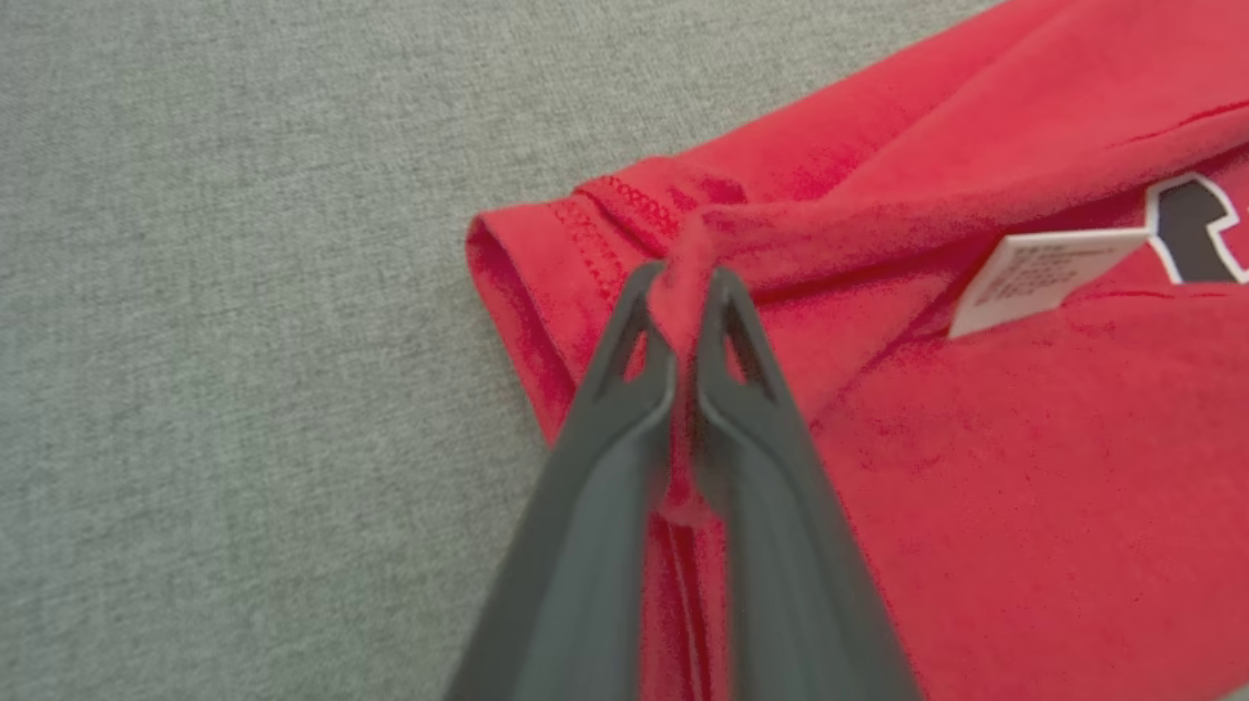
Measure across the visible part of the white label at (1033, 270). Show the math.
True size ≈ 3.5 cm
Opposite edges: (962, 294), (1148, 232)
Size in pixels = √((1148 − 962)² + (294 − 232)²) = 196 px
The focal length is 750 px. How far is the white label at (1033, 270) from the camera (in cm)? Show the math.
Depth = focal length × true size / size in pixels = 750 × 3.5 / 196 = 13.4 cm
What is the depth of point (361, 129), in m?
0.163
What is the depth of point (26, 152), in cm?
15.2
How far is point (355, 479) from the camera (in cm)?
12.9
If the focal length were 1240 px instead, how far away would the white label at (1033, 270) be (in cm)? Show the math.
Depth = focal length × true size / size in pixels = 1240 × 3.5 / 196 = 22.1 cm
